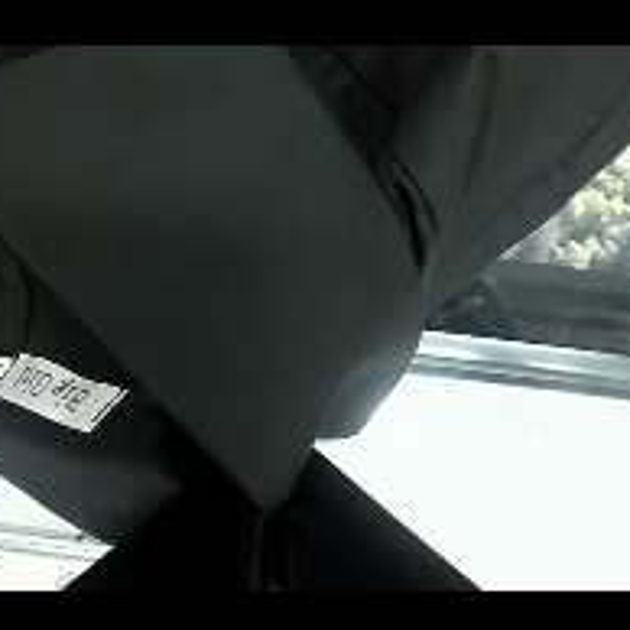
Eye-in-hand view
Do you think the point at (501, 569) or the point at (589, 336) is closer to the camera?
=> point at (589, 336)
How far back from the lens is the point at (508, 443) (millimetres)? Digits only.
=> 388
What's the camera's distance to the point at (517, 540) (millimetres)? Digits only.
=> 412
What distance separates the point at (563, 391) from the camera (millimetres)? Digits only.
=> 374
